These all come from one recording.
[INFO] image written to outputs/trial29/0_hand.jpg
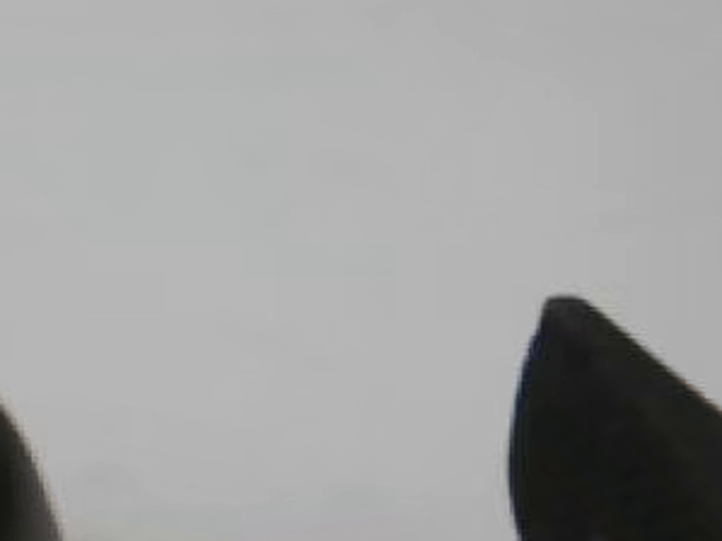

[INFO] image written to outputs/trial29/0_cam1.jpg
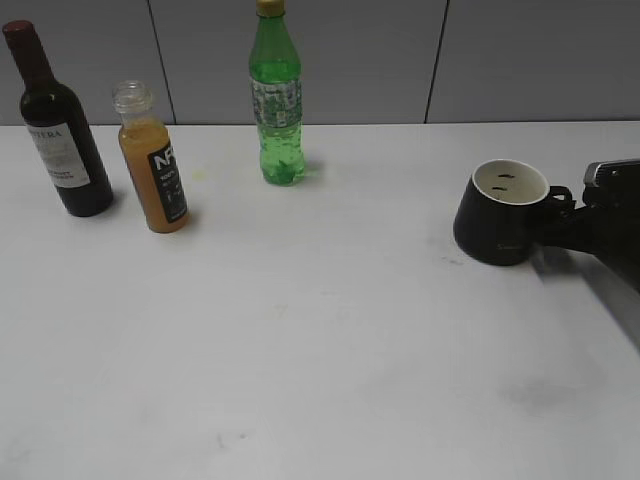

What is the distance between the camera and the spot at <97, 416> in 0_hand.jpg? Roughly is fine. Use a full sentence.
Measured from the camera, the spot at <97, 416> in 0_hand.jpg is 6 in away.
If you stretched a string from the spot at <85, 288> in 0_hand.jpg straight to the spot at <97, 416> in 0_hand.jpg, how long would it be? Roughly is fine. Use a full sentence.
The actual distance between the spot at <85, 288> in 0_hand.jpg and the spot at <97, 416> in 0_hand.jpg is close to 1 in.
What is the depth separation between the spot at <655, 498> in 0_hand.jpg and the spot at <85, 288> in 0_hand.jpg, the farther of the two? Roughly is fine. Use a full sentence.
From the camera, the spot at <85, 288> in 0_hand.jpg is more distant than the spot at <655, 498> in 0_hand.jpg by 4 in.
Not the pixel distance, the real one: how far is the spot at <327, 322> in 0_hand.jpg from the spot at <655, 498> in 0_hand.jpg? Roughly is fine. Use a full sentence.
The direct distance between the spot at <327, 322> in 0_hand.jpg and the spot at <655, 498> in 0_hand.jpg works out to 4 in.
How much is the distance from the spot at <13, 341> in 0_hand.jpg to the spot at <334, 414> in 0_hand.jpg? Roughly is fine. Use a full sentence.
The real-world distance between the spot at <13, 341> in 0_hand.jpg and the spot at <334, 414> in 0_hand.jpg is approximately 2 in.
